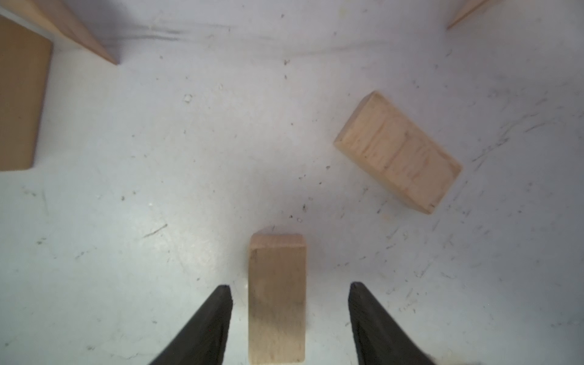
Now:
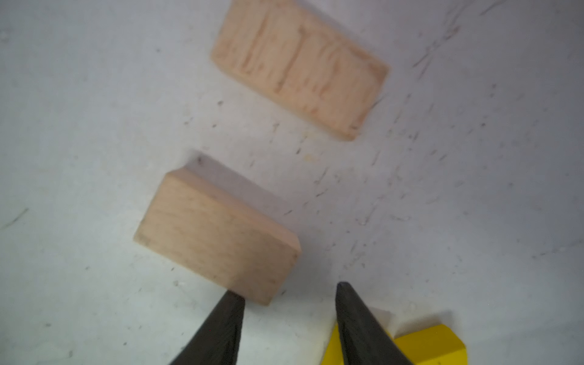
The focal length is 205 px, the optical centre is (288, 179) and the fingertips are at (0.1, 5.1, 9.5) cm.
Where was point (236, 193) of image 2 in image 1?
[325, 236]
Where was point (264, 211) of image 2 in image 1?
[344, 253]
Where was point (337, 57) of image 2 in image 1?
[428, 155]
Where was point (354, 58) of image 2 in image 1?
[439, 157]
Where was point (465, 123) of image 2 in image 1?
[506, 209]
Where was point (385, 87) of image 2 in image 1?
[457, 179]
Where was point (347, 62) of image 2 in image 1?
[434, 159]
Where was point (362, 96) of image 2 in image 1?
[441, 184]
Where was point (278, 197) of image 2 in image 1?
[357, 244]
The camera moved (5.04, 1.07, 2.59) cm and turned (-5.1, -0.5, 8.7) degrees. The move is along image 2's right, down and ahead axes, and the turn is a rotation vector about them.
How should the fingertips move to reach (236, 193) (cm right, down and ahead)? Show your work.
Same point in image 1: (325, 236)
Lens distortion: small
Corrected for the turn = (325, 236) rotated by (5.1, 0.5, -8.7) degrees = (333, 211)
Parallax in x = 333 - 236 = 97 px
Pixels from centre = 333 - 288 = 45 px
Depth = (focal length * move right - pixels from centre * move ahead) / parallax = (205 * 5.04 - 45 * 2.59) / 97 = (1033.2 - 116.55) / 97 = 916.65 / 97 = 9.4 cm
Right of the camera = (x - centre x) * depth / focal length = (236 - 288) * 9.4 / 205 = -2.4 cm
Down from the camera = (y - centre y) * depth / focal length = (193 - 179) * 9.4 / 205 = 0.6 cm
Offset = (right, down, depth) - fingertips = (-2.4, 0.6, 9.4) - (0.1, 5.1, 9.5) = (-2.5, -4.5, -0.1) cm
Would the fingertips close on that exact spot? no
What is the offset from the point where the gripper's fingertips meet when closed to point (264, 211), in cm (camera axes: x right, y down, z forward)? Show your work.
Same point in image 1: (344, 253)
Lens distortion: small
Corrected for the turn = (344, 253) rotated by (5.1, 0.5, -8.7) degrees = (353, 224)
Parallax in x = 353 - 264 = 89 px
Pixels from centre = 353 - 288 = 65 px
Depth = (focal length * move right - pixels from centre * move ahead) / parallax = (205 * 5.04 - 65 * 2.59) / 89 = (1033.2 - 168.35) / 89 = 864.85 / 89 = 9.7 cm
Right of the camera = (x - centre x) * depth / focal length = (264 - 288) * 9.7 / 205 = -1.1 cm
Down from the camera = (y - centre y) * depth / focal length = (211 - 179) * 9.7 / 205 = 1.5 cm
Offset = (right, down, depth) - fingertips = (-1.1, 1.5, 9.7) - (0.1, 5.1, 9.5) = (-1.2, -3.6, 0.2) cm
Would the fingertips close on that exact spot? no
